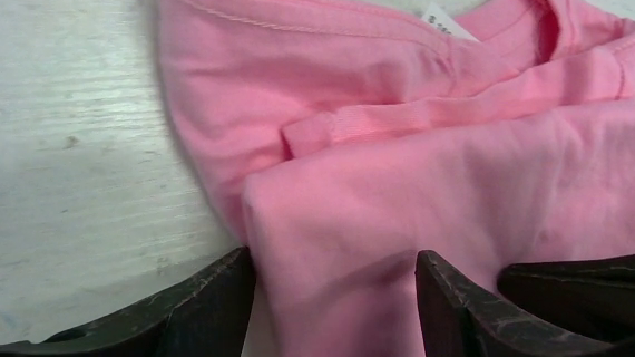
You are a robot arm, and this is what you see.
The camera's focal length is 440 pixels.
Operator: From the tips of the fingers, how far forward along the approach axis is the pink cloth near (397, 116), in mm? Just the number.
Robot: 45
